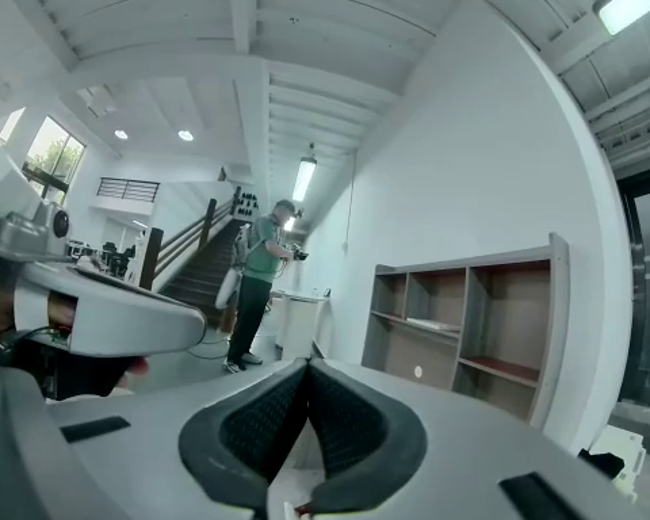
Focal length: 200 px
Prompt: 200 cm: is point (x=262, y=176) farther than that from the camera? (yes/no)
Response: yes

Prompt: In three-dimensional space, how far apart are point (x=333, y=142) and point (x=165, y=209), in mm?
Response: It comes to 2685 mm.

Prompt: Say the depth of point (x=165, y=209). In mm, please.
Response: 2608 mm.

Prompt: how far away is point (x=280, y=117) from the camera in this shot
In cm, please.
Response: About 192.6 cm.

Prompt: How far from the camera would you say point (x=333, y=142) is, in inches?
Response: About 90.9 in from the camera.

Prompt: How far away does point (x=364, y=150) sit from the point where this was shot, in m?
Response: Estimated at 2.068 m.

